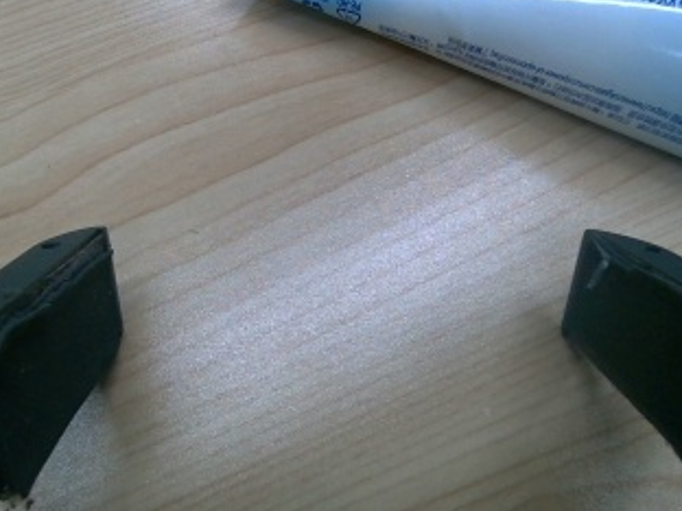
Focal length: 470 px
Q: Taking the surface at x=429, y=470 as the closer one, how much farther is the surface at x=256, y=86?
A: 3.2 cm
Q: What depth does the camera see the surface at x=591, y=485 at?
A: 9.4 cm
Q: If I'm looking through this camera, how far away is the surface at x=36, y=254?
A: 7.2 cm
